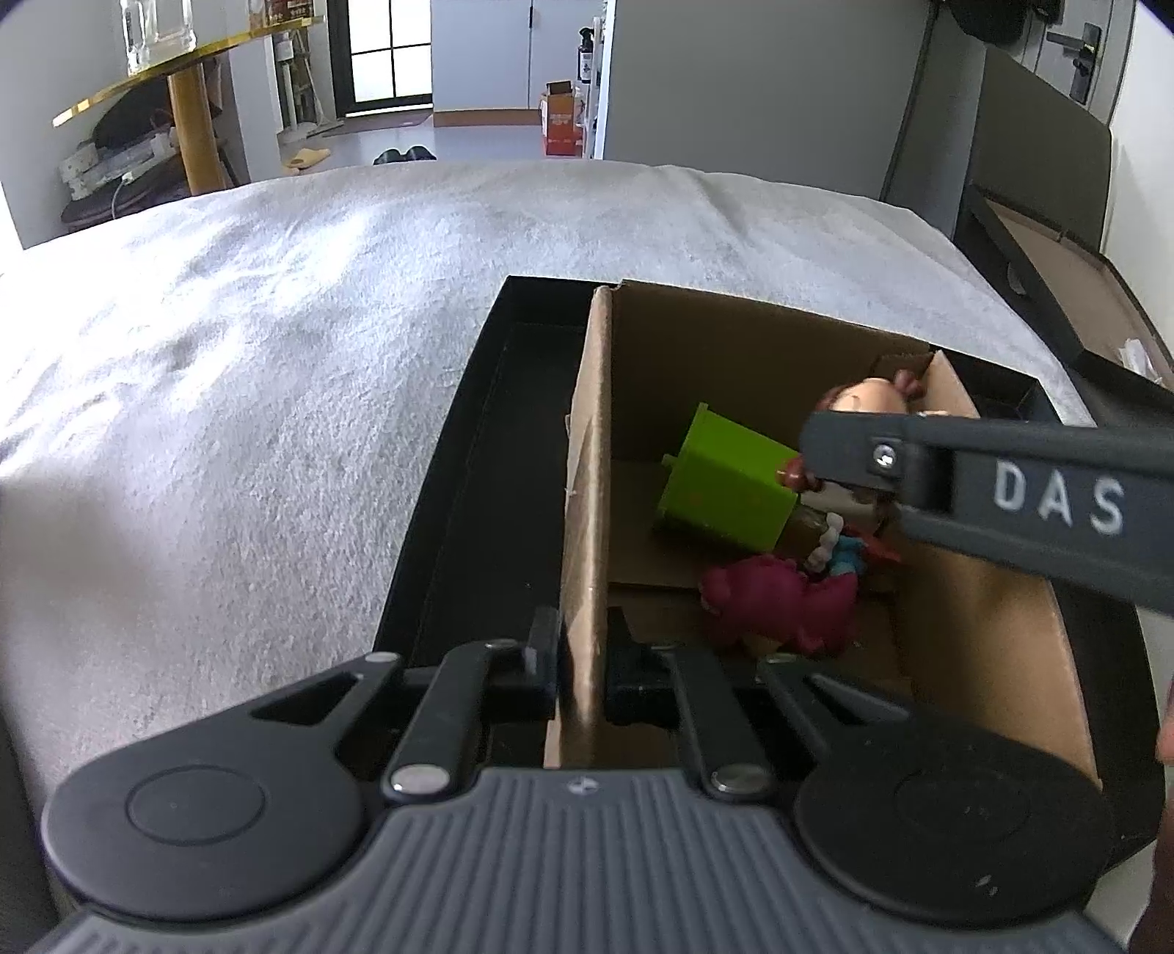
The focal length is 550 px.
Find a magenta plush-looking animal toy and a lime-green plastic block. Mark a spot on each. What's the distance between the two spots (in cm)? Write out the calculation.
Magenta plush-looking animal toy: pixel (764, 597), depth ≈ 16.9 cm
Lime-green plastic block: pixel (723, 488), depth ≈ 18.2 cm
Difference in the image plane ≈ 3.7 cm
Depth difference = 18.2 − 16.9 = 1.3 cm
Total distance = √(difference in the image plane² + depth difference²) = √(3.7² + 1.3²) = 3.9 cm
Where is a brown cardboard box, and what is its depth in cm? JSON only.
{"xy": [963, 634], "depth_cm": 14.5}
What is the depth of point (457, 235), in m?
0.42
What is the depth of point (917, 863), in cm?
3.8
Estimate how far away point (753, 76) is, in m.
1.06
